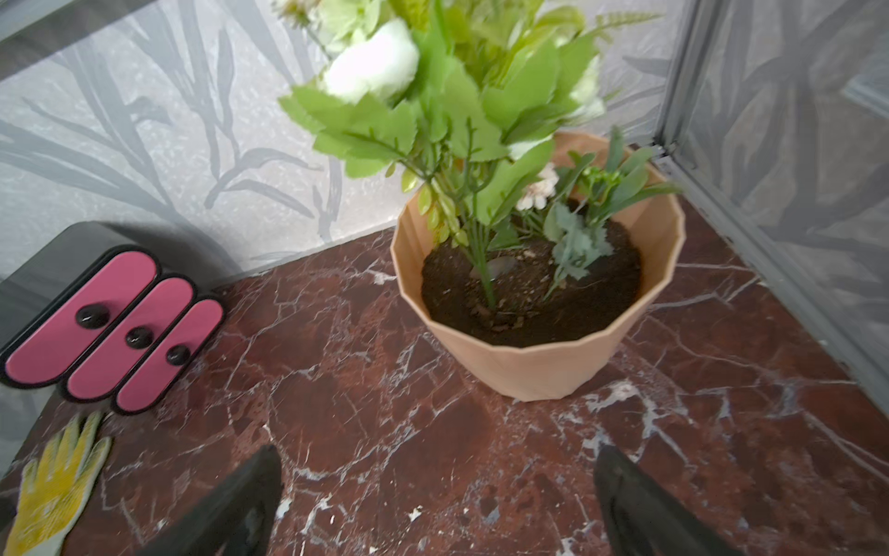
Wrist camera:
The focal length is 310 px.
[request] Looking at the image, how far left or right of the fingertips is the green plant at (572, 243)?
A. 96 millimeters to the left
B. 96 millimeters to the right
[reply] B
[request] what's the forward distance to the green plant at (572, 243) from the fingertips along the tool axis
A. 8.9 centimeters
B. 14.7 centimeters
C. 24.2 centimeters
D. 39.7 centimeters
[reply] B
